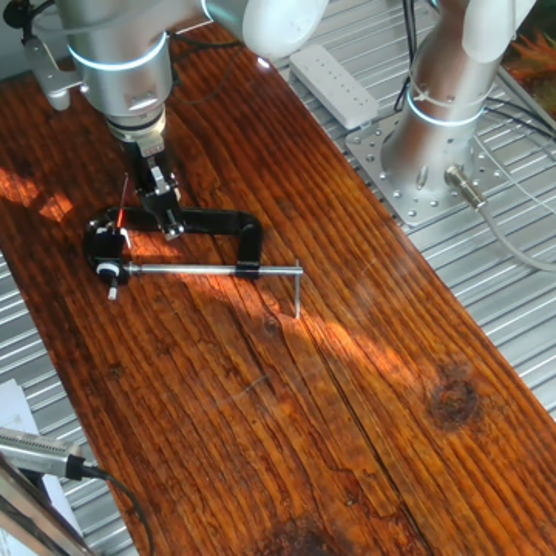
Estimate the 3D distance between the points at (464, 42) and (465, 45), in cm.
0.6
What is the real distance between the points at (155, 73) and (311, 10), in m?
0.179
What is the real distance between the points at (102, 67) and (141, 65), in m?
0.039
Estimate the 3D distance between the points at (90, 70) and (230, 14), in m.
0.163
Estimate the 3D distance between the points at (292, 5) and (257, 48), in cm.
5.2
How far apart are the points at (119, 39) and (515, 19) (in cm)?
55.7
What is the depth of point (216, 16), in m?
0.678
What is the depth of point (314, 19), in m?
0.681
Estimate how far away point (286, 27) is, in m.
0.657
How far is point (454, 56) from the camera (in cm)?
99.8
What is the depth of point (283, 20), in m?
0.649
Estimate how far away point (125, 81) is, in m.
0.726
